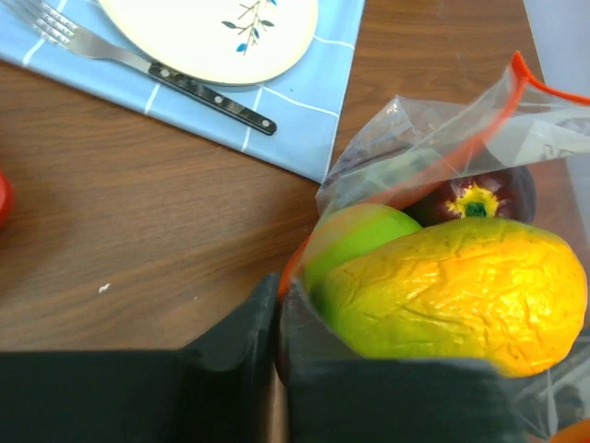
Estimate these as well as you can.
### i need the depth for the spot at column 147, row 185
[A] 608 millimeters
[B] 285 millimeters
[B] 285 millimeters

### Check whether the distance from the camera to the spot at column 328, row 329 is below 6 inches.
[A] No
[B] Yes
[B] Yes

